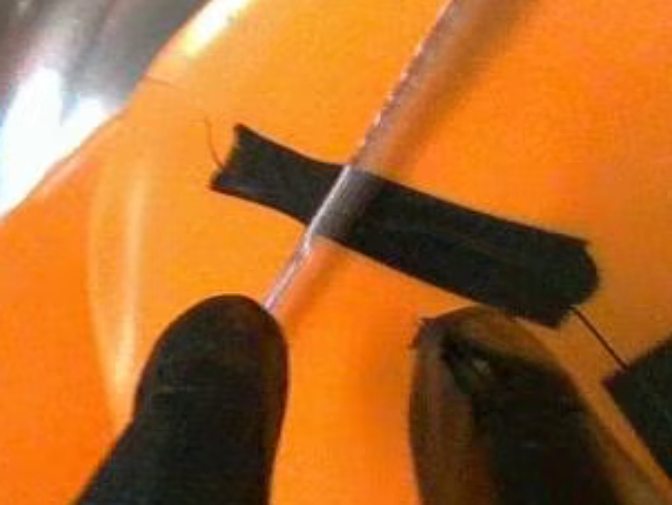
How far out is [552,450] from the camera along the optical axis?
0.238 feet

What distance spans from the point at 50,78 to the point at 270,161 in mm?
129

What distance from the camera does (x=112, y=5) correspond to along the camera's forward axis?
287 millimetres

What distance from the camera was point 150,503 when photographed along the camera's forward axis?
0.211 ft

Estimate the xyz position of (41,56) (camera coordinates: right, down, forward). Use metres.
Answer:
(-0.099, -0.065, 0.295)

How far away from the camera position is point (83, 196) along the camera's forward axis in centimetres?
22.7

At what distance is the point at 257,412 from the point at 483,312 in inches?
1.20

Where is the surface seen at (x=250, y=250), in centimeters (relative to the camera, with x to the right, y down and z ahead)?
(-1.9, 0.0, 19.8)

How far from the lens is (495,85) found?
6.41 inches

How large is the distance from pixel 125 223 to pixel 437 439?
5.68 inches

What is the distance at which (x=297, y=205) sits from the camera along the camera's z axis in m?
0.191

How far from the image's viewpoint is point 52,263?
0.224m

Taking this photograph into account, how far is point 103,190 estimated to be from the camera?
22.3 centimetres

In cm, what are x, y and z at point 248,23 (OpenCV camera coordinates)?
(-2.2, -5.6, 22.1)

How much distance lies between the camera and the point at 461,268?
15.5 centimetres

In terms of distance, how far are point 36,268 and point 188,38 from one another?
70 millimetres

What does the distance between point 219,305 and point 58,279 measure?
0.140 m
